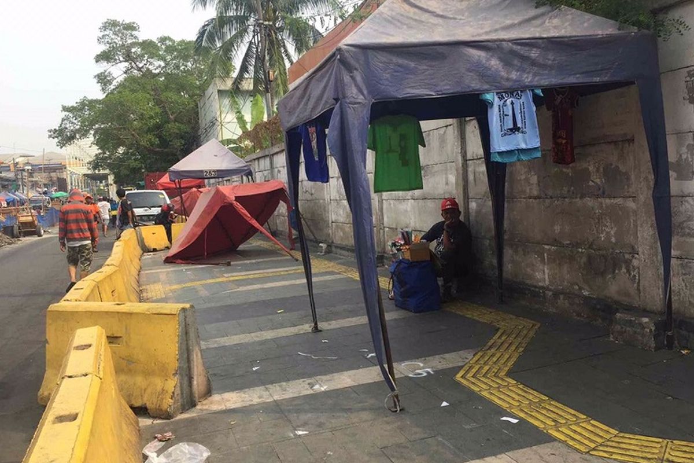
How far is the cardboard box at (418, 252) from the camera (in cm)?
698.4
